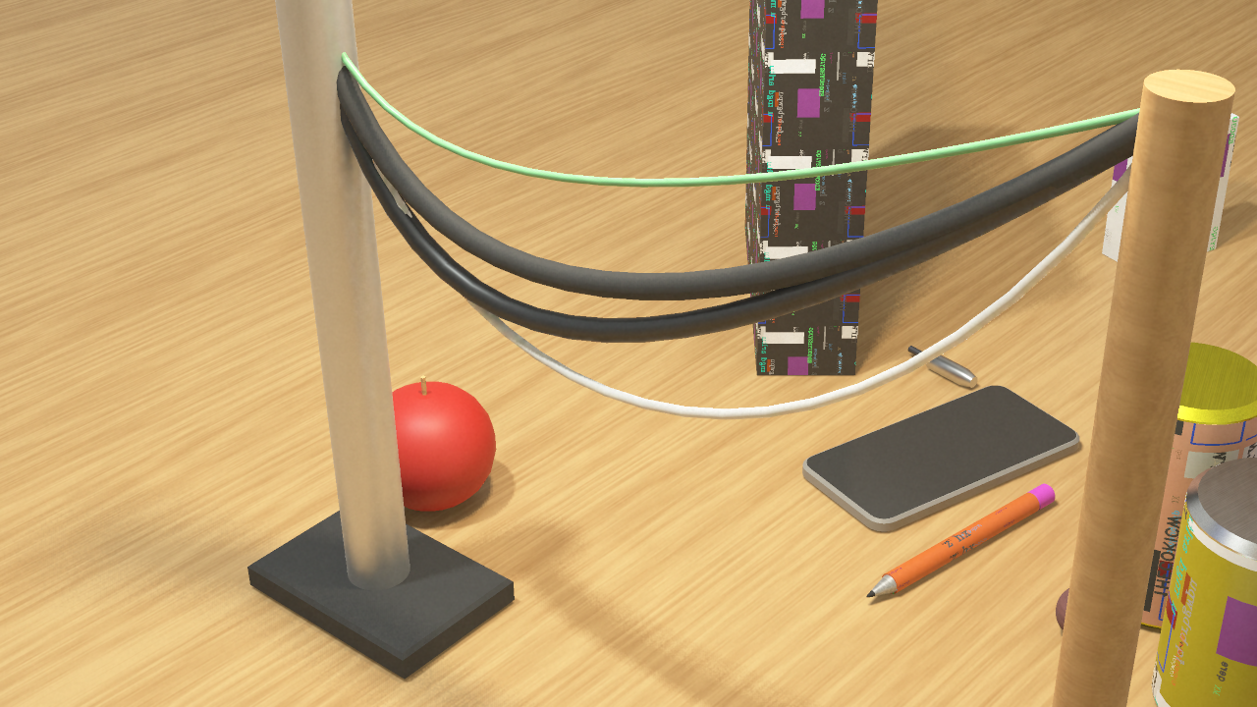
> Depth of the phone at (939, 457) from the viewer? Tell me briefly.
It's about 90.8 cm away.
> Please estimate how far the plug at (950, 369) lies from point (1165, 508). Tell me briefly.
Around 23.7 cm.
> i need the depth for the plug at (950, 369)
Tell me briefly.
That's 98.3 cm.
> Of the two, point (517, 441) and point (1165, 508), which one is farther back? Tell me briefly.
I'd go with point (517, 441).
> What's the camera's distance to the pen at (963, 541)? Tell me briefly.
I'd estimate 84.2 cm.
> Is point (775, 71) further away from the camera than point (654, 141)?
Nope
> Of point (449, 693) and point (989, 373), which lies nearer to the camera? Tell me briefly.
Point (449, 693) is nearer.
